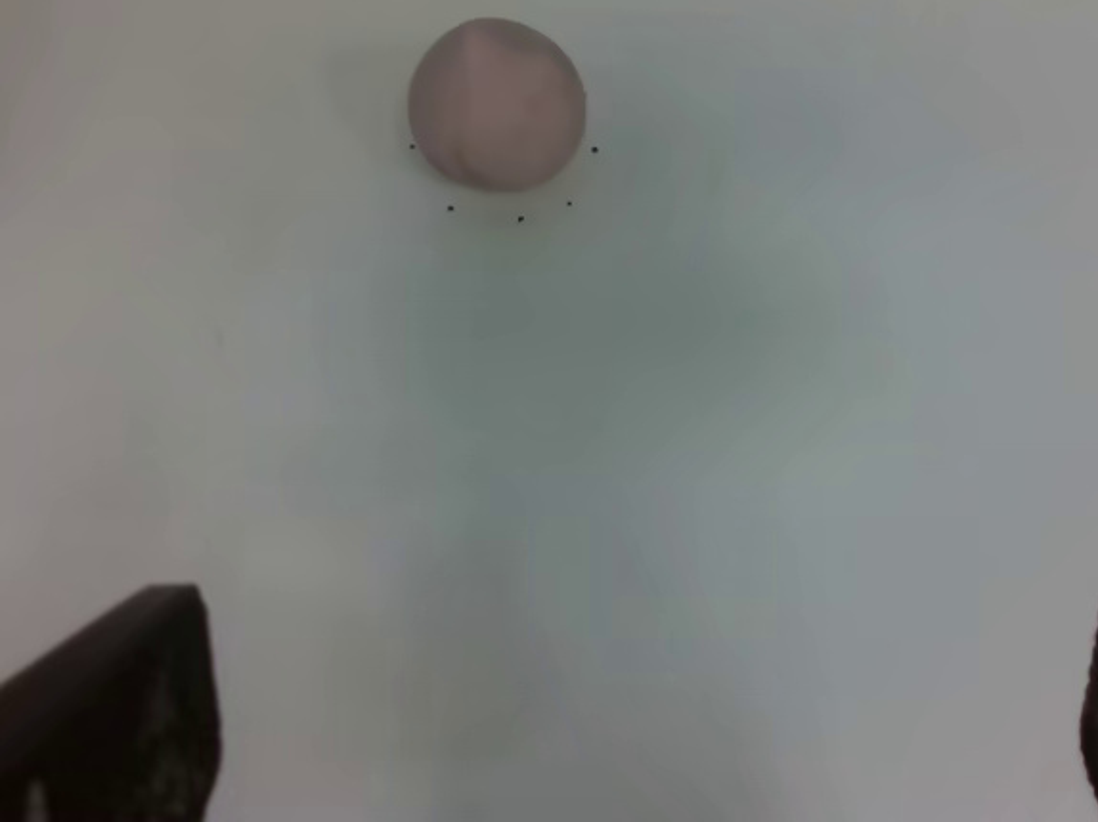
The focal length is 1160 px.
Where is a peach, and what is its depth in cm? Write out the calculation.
Location: (494, 102)
Edge pixels: (412, 84), (585, 127)
Span in pixels = √((585 - 412)² + (127 - 84)²) = 178 px
True span ≈ 6.4 cm
Distance = focal length · true span / span in pixels = 1160 · 6.4 / 178 = 41.7 cm
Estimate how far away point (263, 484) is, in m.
0.378
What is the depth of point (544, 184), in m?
0.443
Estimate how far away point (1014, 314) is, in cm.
41.2
